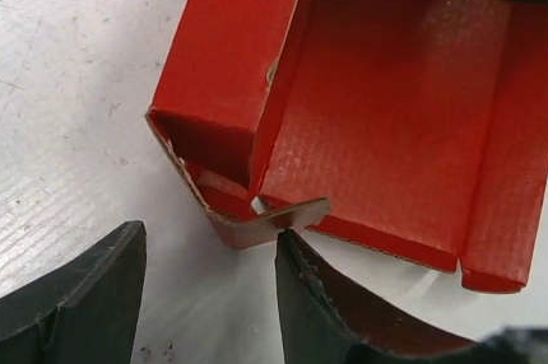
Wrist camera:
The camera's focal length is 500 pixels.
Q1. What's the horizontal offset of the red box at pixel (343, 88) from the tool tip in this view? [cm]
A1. 4.7cm to the right

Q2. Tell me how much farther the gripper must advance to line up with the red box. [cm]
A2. around 6.2cm

